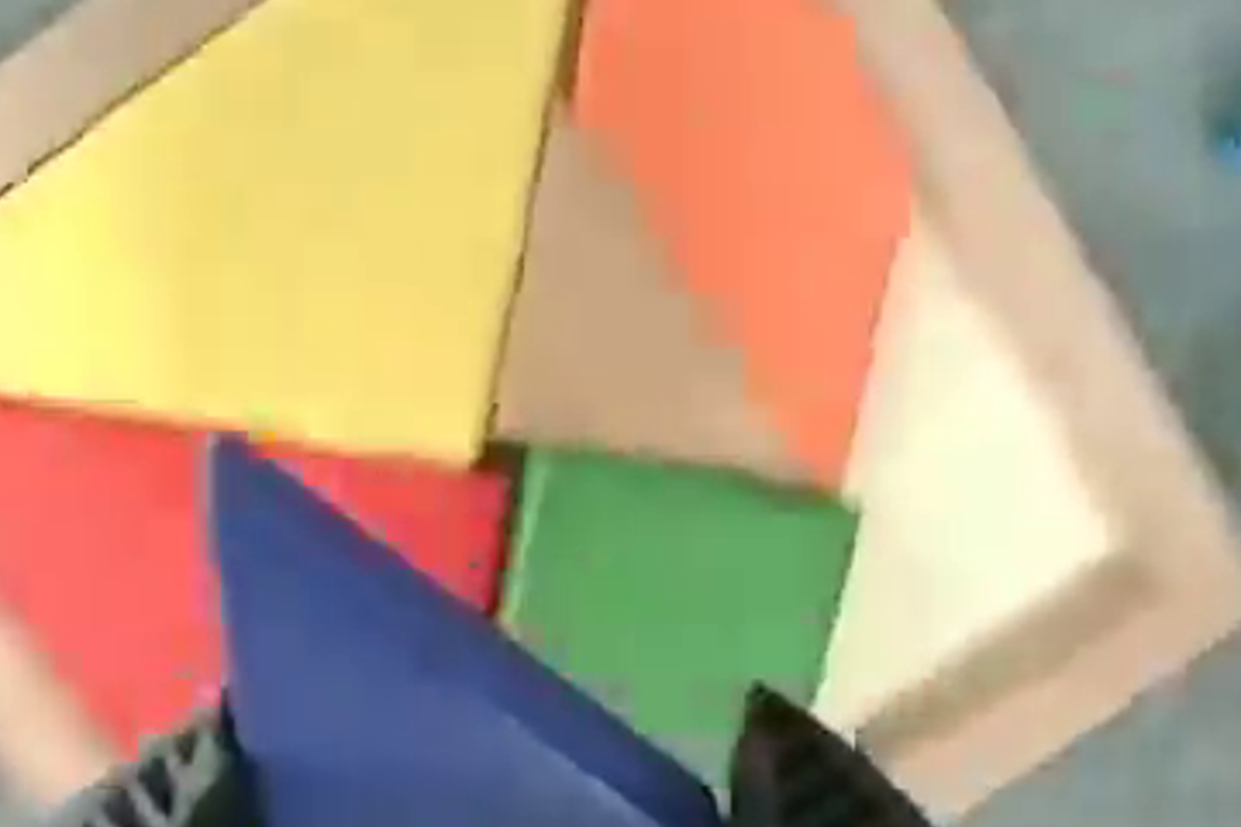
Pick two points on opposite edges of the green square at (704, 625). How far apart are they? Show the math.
Real size ≈ 3.4 cm
Edge pixels: (505, 579), (825, 653)
Size in the image = √((825 - 505)² + (653 - 579)²) = 328 px
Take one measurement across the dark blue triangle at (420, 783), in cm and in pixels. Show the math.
Real size ≈ 2.9 cm
Edge pixels: (263, 811), (646, 743)
Size in the image = √((646 - 263)² + (811 - 743)²) = 389 px
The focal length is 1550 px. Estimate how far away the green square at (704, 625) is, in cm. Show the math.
Depth = focal length × real size / size in the image = 1550 × 3.4 / 328 = 16.1 cm
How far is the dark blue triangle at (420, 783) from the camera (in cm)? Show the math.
Depth = focal length × real size / size in the image = 1550 × 2.9 / 389 = 11.6 cm
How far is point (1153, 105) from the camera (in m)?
0.164
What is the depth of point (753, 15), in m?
0.152
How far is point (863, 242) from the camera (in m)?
0.156
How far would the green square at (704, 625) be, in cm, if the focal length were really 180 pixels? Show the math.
Depth = focal length × real size / size in the image = 180 × 3.4 / 328 = 1.9 cm
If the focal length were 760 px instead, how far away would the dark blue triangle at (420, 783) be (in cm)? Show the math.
Depth = focal length × real size / size in the image = 760 × 2.9 / 389 = 5.7 cm
